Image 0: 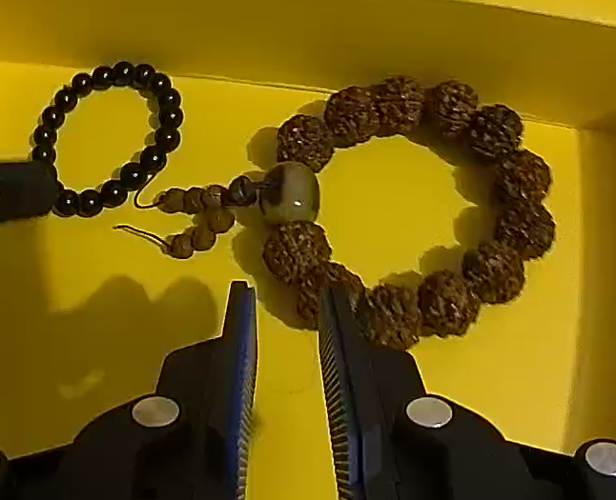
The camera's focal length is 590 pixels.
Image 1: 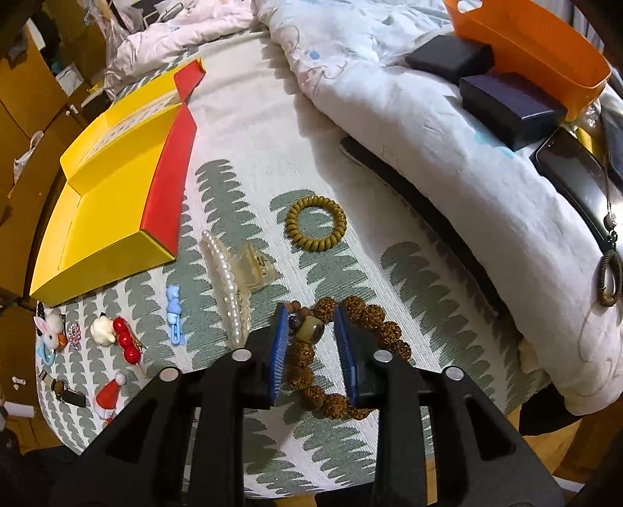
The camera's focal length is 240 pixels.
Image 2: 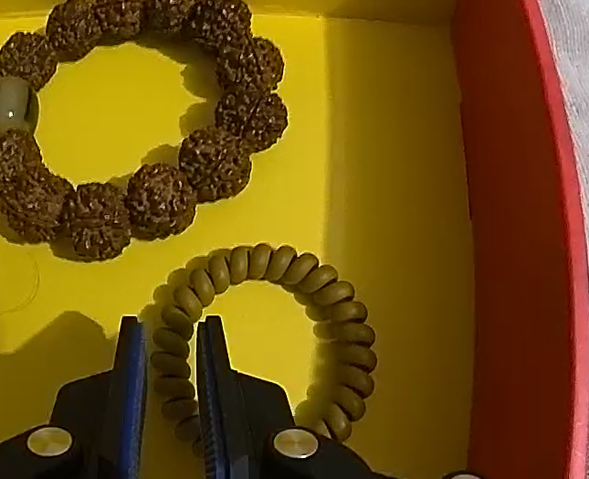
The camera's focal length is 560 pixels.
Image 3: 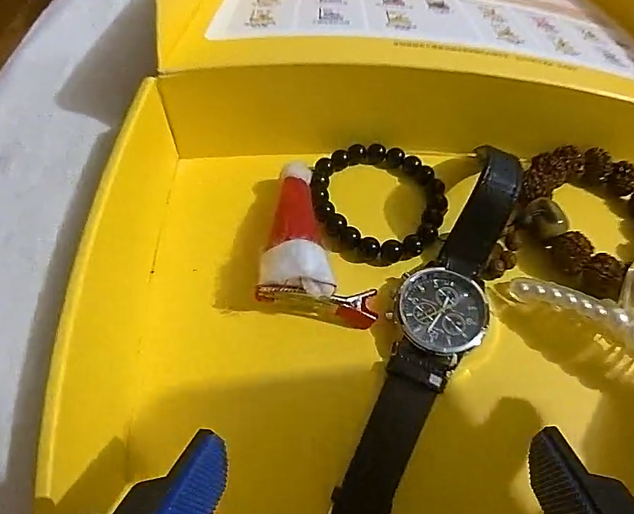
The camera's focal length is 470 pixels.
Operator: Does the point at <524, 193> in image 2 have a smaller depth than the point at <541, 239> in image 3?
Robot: Yes
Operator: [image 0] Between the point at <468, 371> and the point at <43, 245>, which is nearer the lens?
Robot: point at <468, 371>
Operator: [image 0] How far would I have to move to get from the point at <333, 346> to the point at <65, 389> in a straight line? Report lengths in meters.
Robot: 0.119
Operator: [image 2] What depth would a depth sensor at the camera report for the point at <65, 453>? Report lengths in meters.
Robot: 0.073
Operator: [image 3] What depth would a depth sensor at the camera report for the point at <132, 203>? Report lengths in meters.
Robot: 0.182
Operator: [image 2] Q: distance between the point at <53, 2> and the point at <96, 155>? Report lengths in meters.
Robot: 0.066
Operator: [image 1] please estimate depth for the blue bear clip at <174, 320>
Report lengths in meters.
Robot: 0.187
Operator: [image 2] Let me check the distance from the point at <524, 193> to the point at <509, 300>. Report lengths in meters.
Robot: 0.024
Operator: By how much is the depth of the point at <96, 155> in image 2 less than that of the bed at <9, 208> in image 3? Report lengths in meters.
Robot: 0.057
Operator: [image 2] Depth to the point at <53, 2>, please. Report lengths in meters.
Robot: 0.175
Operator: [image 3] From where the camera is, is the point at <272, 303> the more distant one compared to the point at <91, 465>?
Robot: Yes
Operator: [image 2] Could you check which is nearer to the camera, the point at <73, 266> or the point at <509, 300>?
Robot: point at <509, 300>
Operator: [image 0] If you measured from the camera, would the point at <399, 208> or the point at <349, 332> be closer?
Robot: point at <349, 332>
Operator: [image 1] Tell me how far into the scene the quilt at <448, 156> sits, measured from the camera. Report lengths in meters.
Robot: 0.141
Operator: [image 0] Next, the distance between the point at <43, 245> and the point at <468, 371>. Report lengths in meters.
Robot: 0.154
